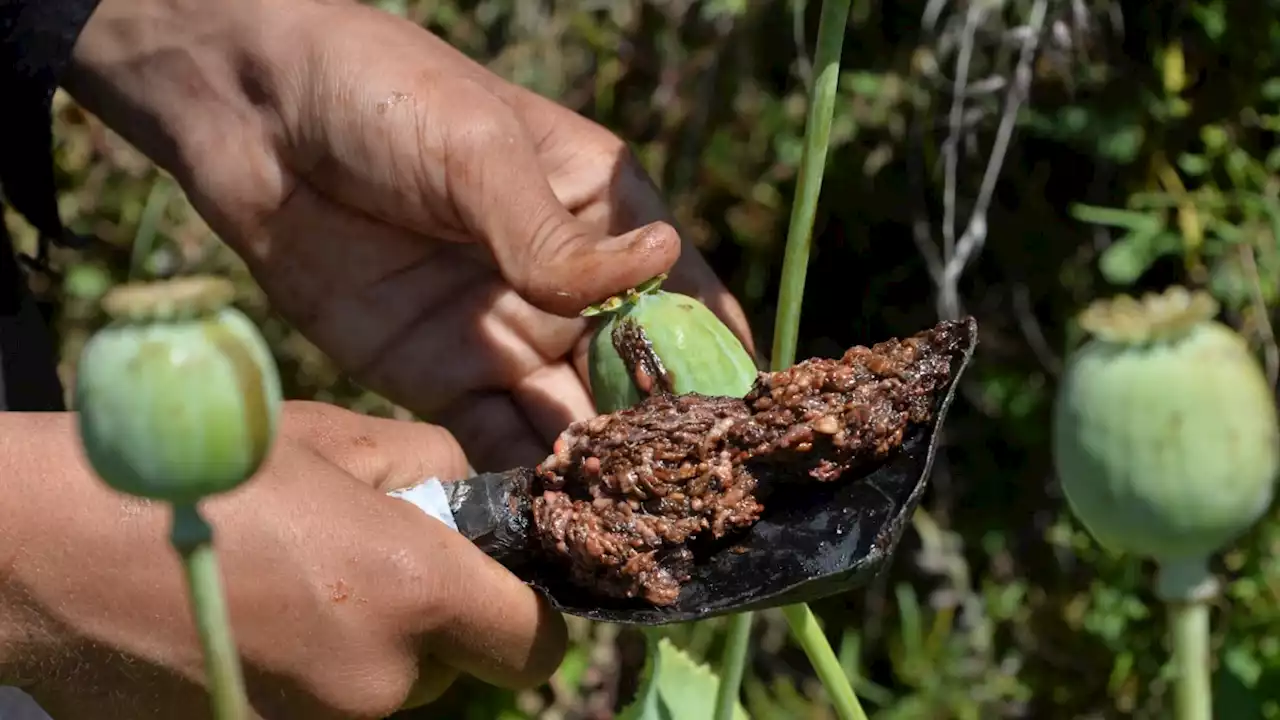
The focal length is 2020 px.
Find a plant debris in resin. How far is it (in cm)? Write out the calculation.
Pixel: (726, 460)
Opposite edges: (538, 541), (968, 341)
Apparent size = √((968 - 538)² + (541 - 341)²) = 474 px
Actual size ≈ 13.9 cm
Depth = focal length × actual size / apparent size = 2020 × 13.9 / 474 = 59.2 cm
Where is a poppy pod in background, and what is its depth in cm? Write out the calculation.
Pixel: (176, 392)
Opposite edges: (176, 279), (178, 502)
Apparent size = √((178 - 176)² + (502 - 279)²) = 223 px
Actual size ≈ 4.3 cm
Depth = focal length × actual size / apparent size = 2020 × 4.3 / 223 = 39.0 cm
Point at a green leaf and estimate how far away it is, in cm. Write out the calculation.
Pixel: (673, 687)
Opposite edges: (640, 674), (749, 716)
Apparent size = √((749 - 640)² + (716 - 674)²) = 117 px
Actual size ≈ 3.7 cm
Depth = focal length × actual size / apparent size = 2020 × 3.7 / 117 = 63.9 cm
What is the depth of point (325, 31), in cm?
74.4
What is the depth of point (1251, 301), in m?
0.89
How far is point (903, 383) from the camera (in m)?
0.59
